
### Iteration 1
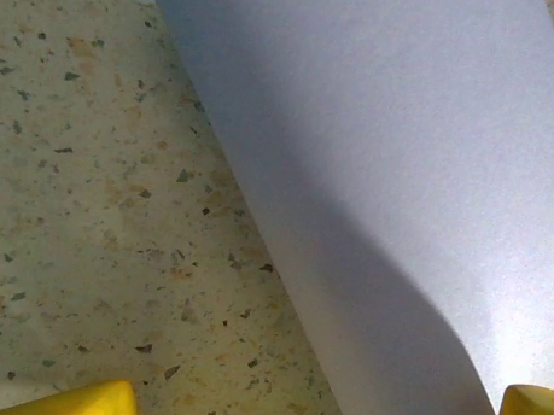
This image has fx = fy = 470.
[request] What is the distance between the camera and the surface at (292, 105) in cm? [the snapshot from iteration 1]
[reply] About 9.4 centimetres.

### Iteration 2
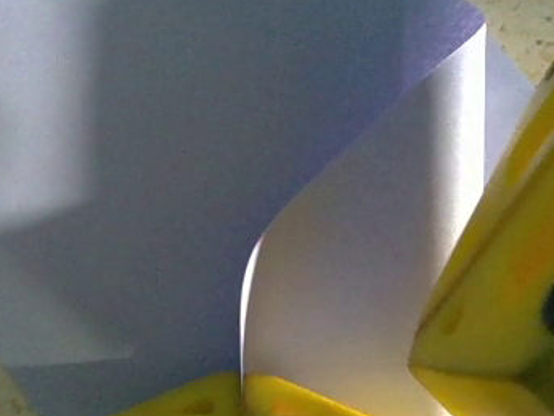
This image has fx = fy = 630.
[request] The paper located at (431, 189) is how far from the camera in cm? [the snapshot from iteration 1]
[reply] About 10.0 centimetres.
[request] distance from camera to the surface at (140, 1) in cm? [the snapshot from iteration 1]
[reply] About 10.3 centimetres.
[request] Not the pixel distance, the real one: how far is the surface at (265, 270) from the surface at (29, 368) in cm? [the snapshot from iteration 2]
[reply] About 3.9 centimetres.
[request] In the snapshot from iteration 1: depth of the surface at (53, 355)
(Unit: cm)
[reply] About 9.7 centimetres.
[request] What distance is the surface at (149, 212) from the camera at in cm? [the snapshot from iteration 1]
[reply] About 10.1 centimetres.
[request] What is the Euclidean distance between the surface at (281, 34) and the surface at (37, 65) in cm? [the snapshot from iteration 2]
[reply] About 4.1 centimetres.
